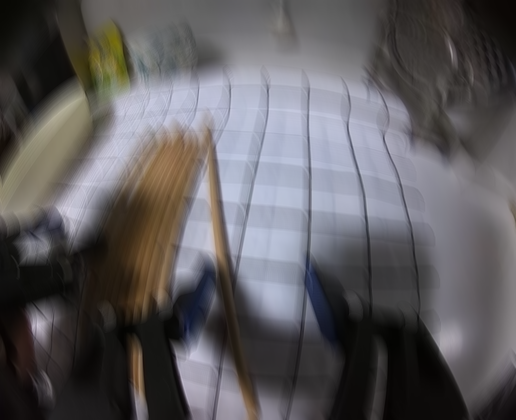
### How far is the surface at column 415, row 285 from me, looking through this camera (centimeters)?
11.4 cm

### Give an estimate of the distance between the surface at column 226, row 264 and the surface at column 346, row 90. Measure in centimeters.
22.1 cm

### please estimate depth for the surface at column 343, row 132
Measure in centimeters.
19.0 cm

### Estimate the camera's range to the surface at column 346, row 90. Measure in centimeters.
17.6 cm

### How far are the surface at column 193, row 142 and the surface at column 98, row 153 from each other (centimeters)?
14.9 cm

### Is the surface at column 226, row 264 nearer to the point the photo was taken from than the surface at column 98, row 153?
Yes

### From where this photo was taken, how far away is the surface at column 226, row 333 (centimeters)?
11.0 cm

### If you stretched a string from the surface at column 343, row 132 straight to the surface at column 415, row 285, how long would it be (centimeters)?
16.9 cm

